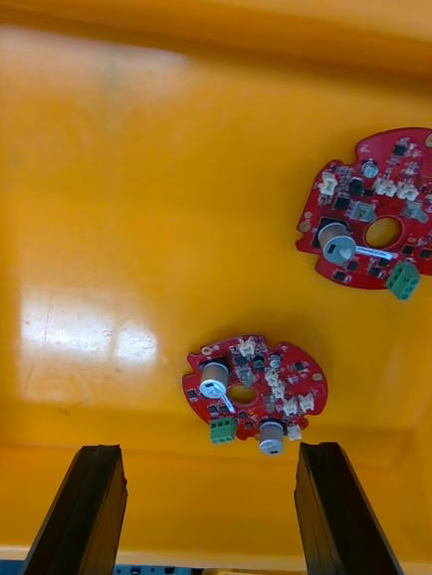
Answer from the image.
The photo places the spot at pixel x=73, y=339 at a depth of 24 centimeters.
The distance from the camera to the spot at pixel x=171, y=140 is 19 centimeters.
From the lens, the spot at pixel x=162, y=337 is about 24 centimeters away.
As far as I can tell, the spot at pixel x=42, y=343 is 24 centimeters from the camera.
